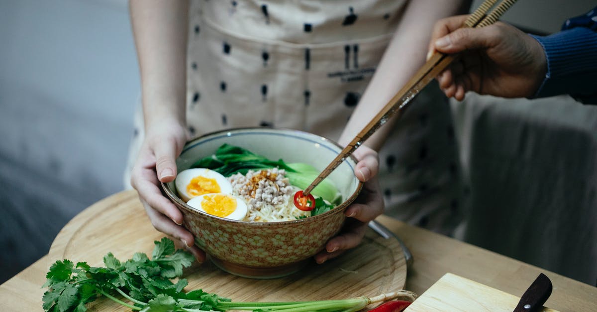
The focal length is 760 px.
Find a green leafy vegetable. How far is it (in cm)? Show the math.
Position in the image: (158, 288)
Edges: (48, 279), (412, 297)
Apparent size = √((412 − 48)² + (297 − 279)²) = 364 px
Real size ≈ 32.4 cm
Depth = focal length × real size / apparent size = 760 × 32.4 / 364 = 67.6 cm
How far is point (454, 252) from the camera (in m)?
0.810
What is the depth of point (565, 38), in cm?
80.3
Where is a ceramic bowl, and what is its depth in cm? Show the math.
Position in the image: (256, 235)
Edges: (199, 246), (353, 158)
Apparent size = √((353 − 199)² + (246 − 158)²) = 177 px
Real size ≈ 16.4 cm
Depth = focal length × real size / apparent size = 760 × 16.4 / 177 = 70.4 cm
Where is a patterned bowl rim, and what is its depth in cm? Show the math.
Position in the image: (259, 223)
Edges: (160, 182), (361, 186)
Apparent size = √((361 − 160)² + (186 − 182)²) = 201 px
Real size ≈ 18.4 cm
Depth = focal length × real size / apparent size = 760 × 18.4 / 201 = 69.6 cm
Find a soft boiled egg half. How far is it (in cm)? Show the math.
Position in the image: (220, 205)
Edges: (189, 200), (247, 210)
Apparent size = √((247 − 189)² + (210 − 200)²) = 59 px
Real size ≈ 5.6 cm
Depth = focal length × real size / apparent size = 760 × 5.6 / 59 = 72.1 cm
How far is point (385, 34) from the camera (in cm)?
95.1
